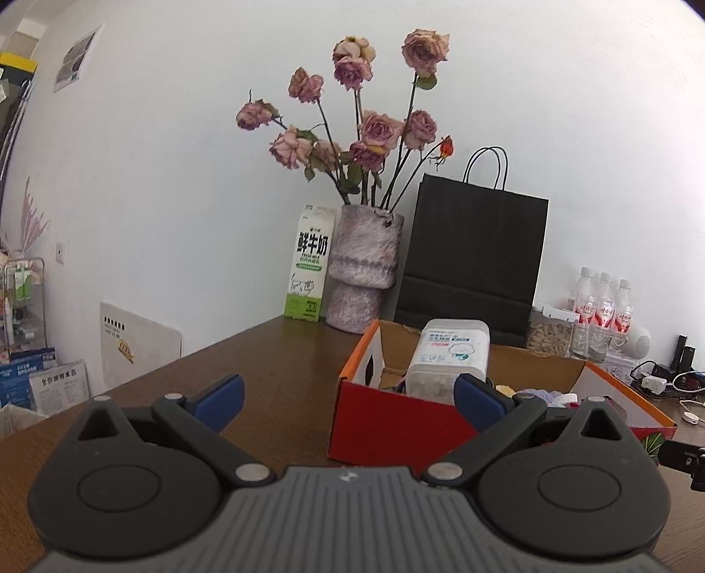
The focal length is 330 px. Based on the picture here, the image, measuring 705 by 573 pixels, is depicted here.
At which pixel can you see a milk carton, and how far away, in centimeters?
[311,265], 64.6 centimeters

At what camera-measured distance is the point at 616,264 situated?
0.59 metres

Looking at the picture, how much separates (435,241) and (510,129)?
1.148ft

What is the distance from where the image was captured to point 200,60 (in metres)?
0.76

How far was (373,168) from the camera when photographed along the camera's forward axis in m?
0.54

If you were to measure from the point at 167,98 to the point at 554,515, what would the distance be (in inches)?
46.36

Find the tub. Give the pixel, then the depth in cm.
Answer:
[449, 359], 24.3 cm

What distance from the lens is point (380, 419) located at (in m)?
0.21

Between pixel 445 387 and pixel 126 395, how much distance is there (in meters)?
0.28

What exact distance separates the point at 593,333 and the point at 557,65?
2.190 ft

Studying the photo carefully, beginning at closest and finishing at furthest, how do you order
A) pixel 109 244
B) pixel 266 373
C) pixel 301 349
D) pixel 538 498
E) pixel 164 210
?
pixel 538 498 < pixel 266 373 < pixel 301 349 < pixel 164 210 < pixel 109 244

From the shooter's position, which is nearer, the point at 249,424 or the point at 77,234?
the point at 249,424

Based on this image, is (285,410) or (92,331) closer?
(285,410)

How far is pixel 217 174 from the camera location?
0.78m

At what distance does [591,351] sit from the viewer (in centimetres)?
51.2

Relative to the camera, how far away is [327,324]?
2.167ft

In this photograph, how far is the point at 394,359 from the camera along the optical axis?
437 millimetres

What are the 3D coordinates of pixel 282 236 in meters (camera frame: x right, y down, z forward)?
(-0.157, -0.136, 0.752)

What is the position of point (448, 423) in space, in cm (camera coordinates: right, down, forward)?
(6.7, 8.7, 20.5)
